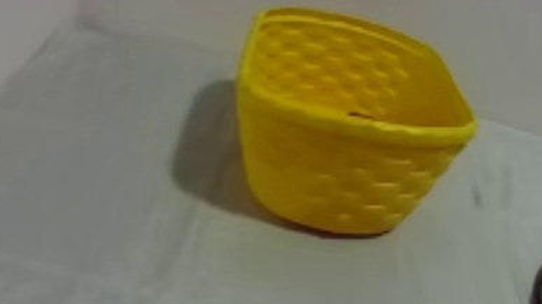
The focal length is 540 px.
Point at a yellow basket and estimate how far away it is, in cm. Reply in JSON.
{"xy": [357, 120], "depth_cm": 36.0}
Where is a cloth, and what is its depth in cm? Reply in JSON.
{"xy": [99, 301], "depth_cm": 33.3}
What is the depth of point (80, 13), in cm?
61.7
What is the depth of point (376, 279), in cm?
41.7
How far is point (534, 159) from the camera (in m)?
0.65
